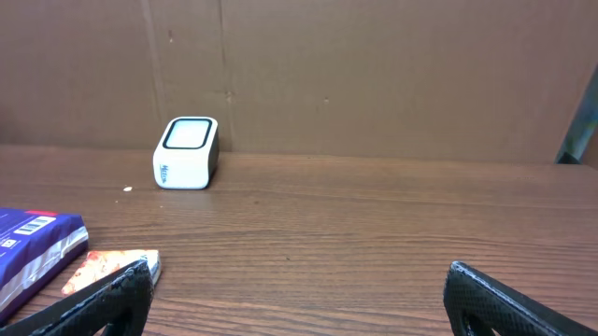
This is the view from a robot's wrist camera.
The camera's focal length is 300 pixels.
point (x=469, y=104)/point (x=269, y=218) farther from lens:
Point (x=469, y=104).
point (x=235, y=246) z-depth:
37.8 centimeters.
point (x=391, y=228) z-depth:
41.7 centimeters.
